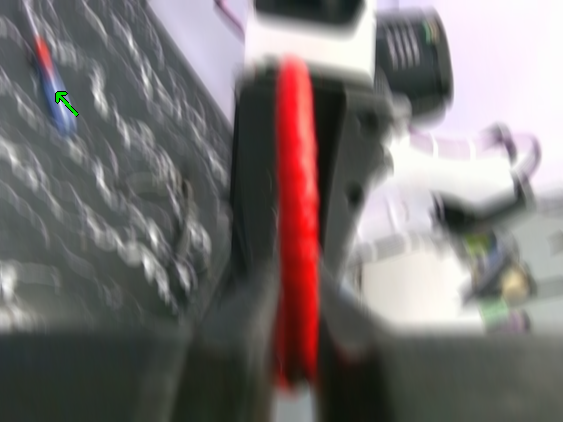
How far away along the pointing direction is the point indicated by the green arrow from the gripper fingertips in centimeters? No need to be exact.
30 cm
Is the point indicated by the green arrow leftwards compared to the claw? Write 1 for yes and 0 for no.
1
